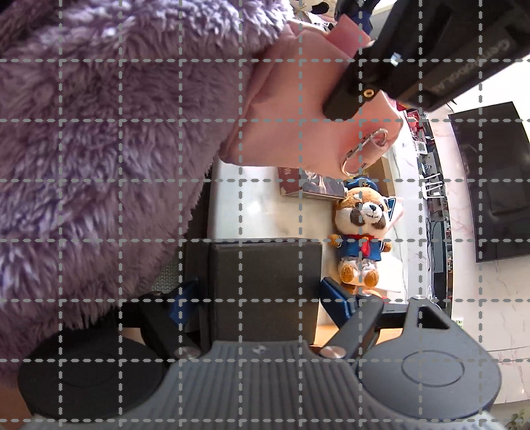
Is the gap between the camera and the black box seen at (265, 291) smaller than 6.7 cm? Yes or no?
No

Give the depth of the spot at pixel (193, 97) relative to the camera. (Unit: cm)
7 cm

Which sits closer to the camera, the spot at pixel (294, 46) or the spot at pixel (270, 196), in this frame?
The spot at pixel (294, 46)

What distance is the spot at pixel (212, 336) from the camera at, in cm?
11 cm

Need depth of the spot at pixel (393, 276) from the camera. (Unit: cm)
36 cm

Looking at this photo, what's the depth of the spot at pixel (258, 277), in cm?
11 cm

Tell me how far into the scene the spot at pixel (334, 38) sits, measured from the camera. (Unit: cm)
9 cm

